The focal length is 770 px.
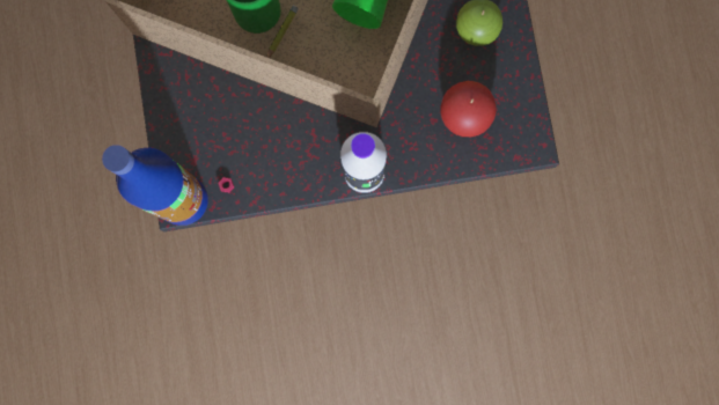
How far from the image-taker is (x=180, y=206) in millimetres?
1028

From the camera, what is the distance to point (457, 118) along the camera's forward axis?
1.10 meters

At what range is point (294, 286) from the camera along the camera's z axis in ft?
6.00

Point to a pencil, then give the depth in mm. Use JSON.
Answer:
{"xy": [283, 30], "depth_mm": 1174}

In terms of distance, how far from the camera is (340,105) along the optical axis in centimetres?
112.0

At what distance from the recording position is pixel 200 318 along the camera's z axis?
1.82 metres

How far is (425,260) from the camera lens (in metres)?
1.83

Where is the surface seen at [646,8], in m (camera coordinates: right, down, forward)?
(0.708, -0.478, 1.918)

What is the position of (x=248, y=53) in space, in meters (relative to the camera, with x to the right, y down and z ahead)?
(-0.151, -0.202, 1.058)

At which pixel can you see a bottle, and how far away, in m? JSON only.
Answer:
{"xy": [364, 161], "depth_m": 0.996}

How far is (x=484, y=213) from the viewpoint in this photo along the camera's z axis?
1.85 m

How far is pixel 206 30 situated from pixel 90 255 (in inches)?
34.27

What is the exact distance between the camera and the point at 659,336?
5.899 feet
